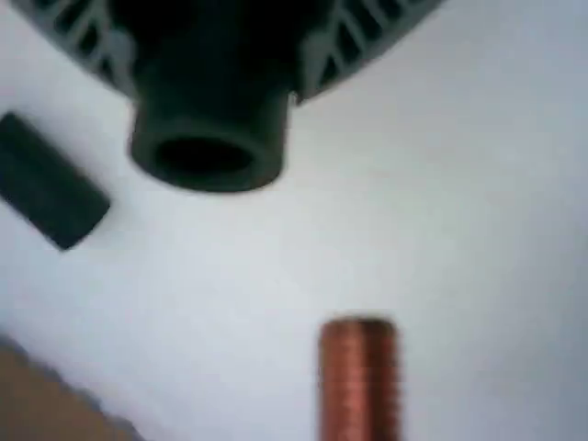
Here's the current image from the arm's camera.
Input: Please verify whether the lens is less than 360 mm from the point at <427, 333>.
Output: Yes
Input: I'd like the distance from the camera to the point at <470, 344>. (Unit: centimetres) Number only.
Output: 20.6
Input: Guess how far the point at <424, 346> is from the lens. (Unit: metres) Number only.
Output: 0.207
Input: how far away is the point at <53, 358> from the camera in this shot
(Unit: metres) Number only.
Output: 0.176
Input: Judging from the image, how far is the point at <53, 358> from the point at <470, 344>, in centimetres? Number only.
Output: 19.1
